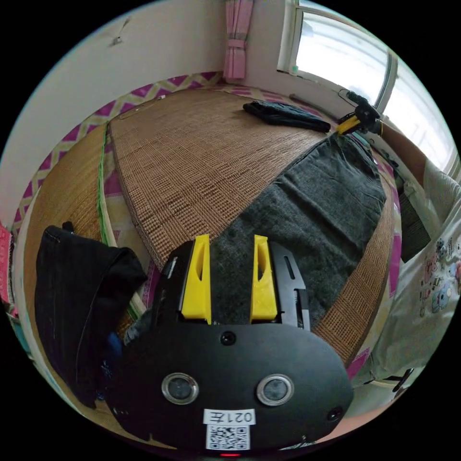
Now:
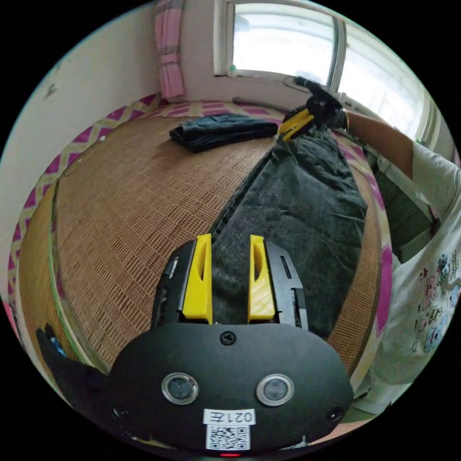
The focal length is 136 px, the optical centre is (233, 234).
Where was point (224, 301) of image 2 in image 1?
[308, 194]
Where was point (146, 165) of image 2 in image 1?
[231, 121]
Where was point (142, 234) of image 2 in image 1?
[245, 153]
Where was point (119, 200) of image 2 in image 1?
[213, 134]
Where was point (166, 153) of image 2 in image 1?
[247, 118]
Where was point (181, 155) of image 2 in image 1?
[261, 123]
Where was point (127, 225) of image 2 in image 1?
[229, 147]
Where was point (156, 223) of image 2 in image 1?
[255, 151]
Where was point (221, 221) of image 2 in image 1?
[301, 161]
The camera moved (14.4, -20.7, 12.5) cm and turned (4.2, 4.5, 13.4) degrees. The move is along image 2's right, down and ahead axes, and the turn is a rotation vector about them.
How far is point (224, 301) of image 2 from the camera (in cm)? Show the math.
Match in image 1: (308, 194)
Lens distortion: too large to triangulate
Depth ~ 18.3 cm
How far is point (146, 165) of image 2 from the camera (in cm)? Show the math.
Match in image 1: (231, 121)
Lens distortion: too large to triangulate
Depth ~ 38.0 cm
